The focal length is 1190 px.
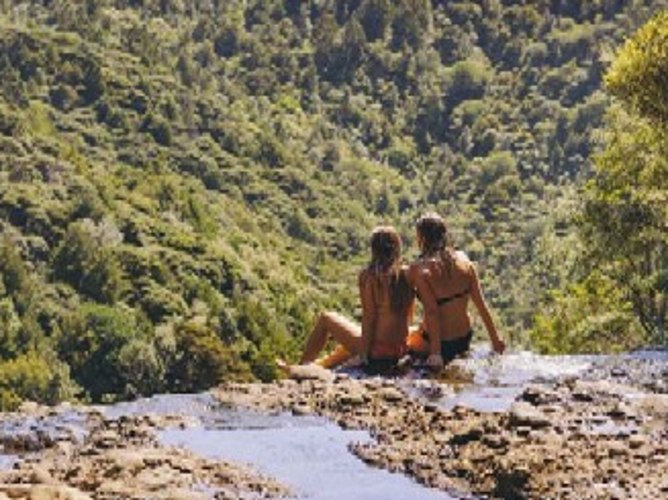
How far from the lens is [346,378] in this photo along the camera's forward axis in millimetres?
8532

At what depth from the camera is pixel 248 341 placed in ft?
236

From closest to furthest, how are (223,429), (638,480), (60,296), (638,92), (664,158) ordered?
(638,480) < (223,429) < (638,92) < (664,158) < (60,296)

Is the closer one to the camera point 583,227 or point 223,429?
point 223,429

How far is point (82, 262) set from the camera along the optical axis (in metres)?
77.5

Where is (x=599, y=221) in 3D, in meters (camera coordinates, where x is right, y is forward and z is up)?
(5.51, 24.70, 0.59)

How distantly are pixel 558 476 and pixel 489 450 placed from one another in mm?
704

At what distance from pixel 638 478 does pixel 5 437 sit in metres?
3.61

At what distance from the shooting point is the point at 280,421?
7472 millimetres

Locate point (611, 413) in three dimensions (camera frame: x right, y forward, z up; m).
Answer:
(1.60, 6.91, -0.94)

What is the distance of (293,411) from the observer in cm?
774

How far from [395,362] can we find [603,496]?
4.27 m

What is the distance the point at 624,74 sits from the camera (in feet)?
57.3

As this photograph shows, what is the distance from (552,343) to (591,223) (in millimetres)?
5310

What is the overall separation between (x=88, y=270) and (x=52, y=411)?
233 feet

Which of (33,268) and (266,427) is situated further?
(33,268)

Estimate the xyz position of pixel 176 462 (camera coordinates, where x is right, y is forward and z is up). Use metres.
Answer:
(-0.79, 6.03, -1.06)

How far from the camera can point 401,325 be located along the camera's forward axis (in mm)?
9256

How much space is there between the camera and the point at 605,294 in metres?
28.0

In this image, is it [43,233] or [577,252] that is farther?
[43,233]

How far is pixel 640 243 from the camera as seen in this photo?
2429 cm

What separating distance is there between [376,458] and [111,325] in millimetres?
64058

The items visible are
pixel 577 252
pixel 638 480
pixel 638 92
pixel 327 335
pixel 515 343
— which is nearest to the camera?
pixel 638 480
